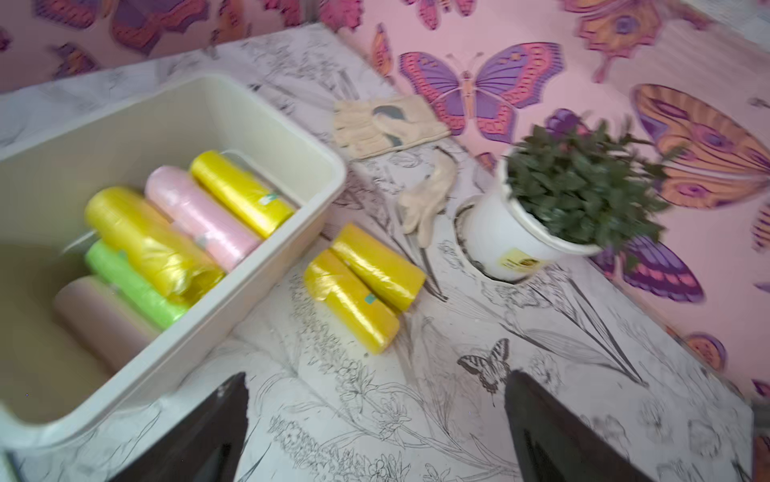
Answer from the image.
Printed on a clear overhead transparency and flipped over, which side of the yellow roll near (x=333, y=283) would the pink roll near (x=201, y=218) show up on, right or left? right
After a 90-degree clockwise rotation of the image, is the pink roll near (x=201, y=218) positioned above or below the yellow roll near (x=333, y=283)? above
